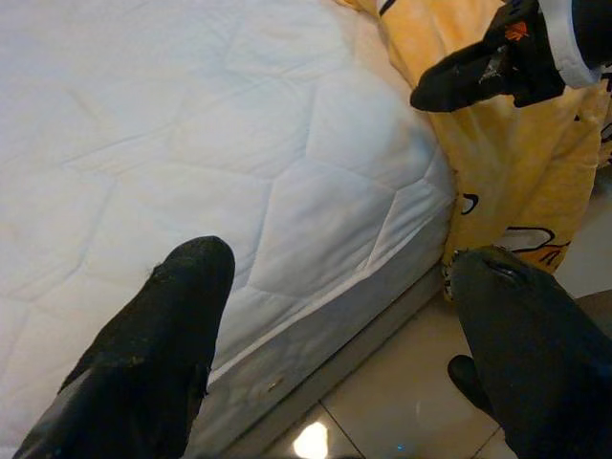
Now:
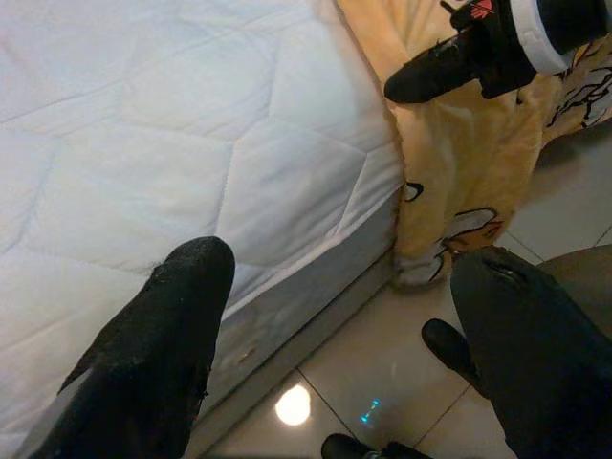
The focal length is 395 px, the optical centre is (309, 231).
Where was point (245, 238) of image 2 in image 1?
[280, 270]
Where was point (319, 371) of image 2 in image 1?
[343, 405]
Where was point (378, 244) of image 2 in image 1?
[405, 277]
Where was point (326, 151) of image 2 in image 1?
[358, 189]
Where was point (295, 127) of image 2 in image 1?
[330, 166]
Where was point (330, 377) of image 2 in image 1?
[354, 411]
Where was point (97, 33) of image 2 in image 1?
[151, 82]
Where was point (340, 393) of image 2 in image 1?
[365, 429]
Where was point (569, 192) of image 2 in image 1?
[599, 228]
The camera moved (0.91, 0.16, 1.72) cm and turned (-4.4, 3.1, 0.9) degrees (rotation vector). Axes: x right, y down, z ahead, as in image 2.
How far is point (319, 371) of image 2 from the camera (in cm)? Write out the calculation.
Same point in image 1: (343, 405)
Lens distortion: small
Corrected for the turn = (343, 405) rotated by (4.4, -3.1, -0.9) degrees = (323, 369)
Disparity in x = 323 − 319 = 4 px, too small to triangulate
Estimated depth ≈ 75.2 cm
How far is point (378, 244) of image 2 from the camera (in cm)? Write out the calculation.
Same point in image 1: (405, 277)
Lens distortion: small
Corrected for the turn = (405, 277) rotated by (4.4, -3.1, -0.9) degrees = (383, 245)
Disparity in x = 383 − 378 = 5 px, too small to triangulate
Estimated depth ≈ 48.0 cm
